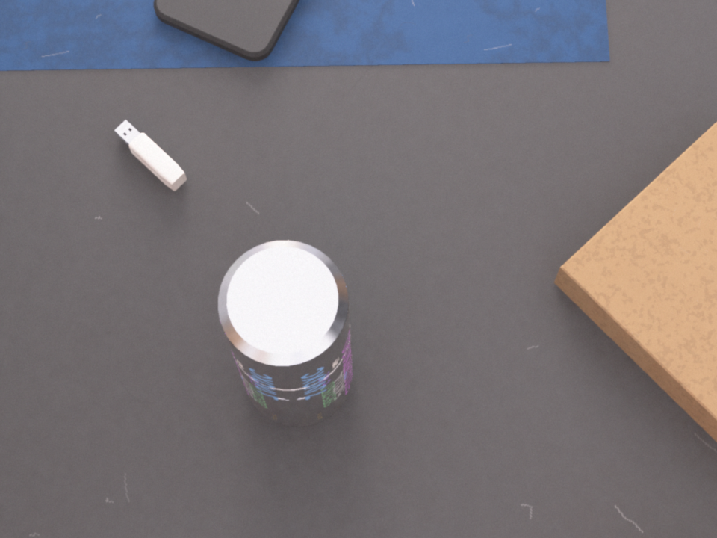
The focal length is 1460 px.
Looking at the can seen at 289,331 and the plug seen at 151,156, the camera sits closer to the can.
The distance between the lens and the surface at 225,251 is 0.735 m.
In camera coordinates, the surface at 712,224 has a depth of 0.708 m.
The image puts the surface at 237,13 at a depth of 0.764 m.
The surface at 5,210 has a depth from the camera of 0.742 m.
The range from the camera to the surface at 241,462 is 0.703 m.
